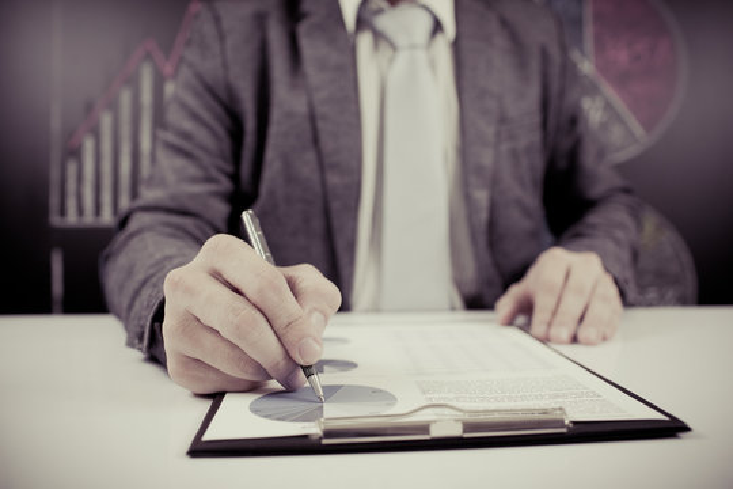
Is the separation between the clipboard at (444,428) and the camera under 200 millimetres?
No
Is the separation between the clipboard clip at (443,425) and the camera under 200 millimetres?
No
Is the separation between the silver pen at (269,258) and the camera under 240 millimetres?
No
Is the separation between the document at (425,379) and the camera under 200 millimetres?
No
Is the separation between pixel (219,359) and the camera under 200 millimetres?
No
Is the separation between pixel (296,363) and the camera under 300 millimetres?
No
